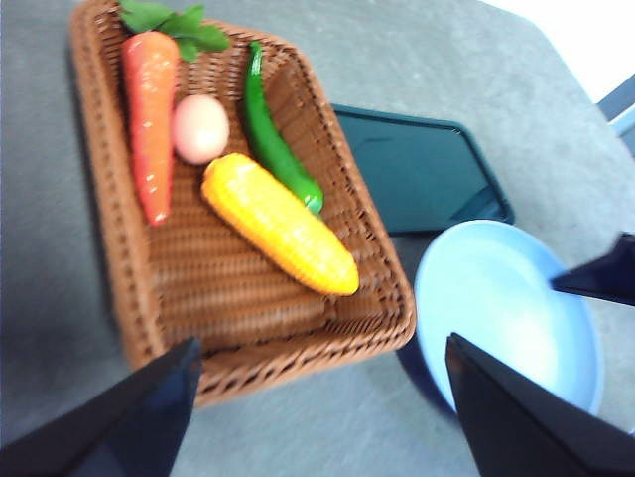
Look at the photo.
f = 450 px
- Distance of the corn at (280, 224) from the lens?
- 0.316 m
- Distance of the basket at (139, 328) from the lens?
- 0.229 m
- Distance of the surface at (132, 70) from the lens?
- 0.316 m
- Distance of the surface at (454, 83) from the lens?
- 0.692 m
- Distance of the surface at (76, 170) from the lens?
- 0.320 m
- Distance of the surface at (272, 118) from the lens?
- 0.426 m
